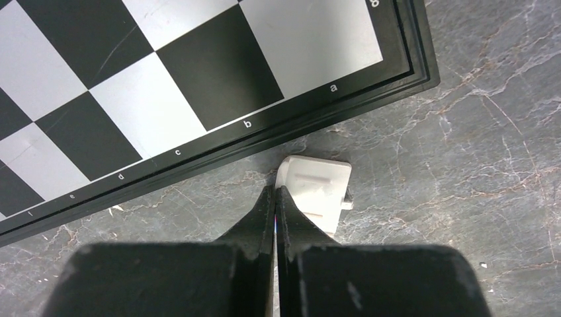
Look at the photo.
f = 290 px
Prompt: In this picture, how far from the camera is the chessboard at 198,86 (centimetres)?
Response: 10.8

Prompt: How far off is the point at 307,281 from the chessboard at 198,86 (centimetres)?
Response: 9.3

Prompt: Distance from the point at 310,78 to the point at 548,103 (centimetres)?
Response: 9.9

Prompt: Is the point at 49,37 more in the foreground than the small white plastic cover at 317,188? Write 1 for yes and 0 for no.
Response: 1

